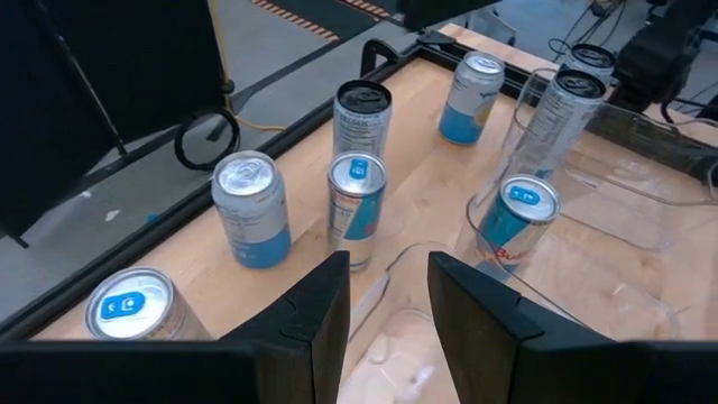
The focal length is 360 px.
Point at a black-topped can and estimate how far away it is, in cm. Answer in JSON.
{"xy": [362, 100], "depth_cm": 35.0}
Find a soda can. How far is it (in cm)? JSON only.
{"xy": [248, 183], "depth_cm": 31.4}
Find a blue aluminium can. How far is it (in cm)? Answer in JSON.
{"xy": [479, 69], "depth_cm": 47.0}
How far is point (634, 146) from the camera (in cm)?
59.1
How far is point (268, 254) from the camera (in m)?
0.376
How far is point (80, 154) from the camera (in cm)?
147.4
